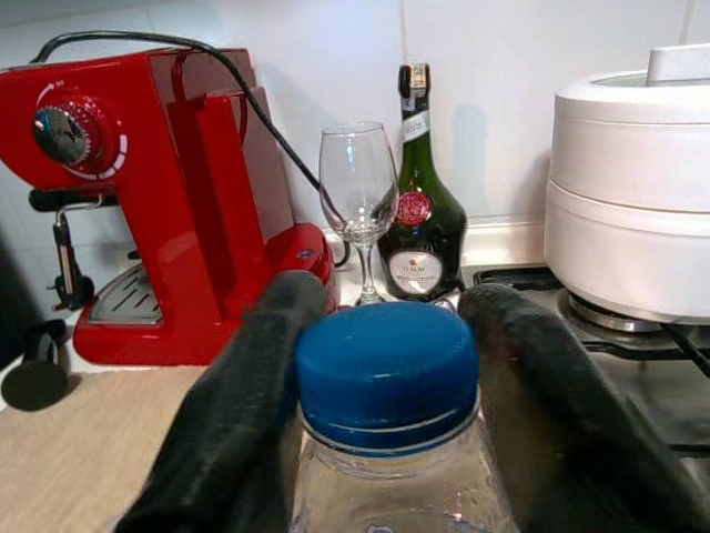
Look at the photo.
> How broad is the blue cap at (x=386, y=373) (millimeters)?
Around 29 millimeters, I'd say.
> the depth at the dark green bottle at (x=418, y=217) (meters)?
0.451 meters from the camera.
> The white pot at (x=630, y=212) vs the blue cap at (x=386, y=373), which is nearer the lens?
The blue cap, it seems.
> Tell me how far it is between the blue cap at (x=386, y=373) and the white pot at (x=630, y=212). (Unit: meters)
The distance is about 0.313 meters.
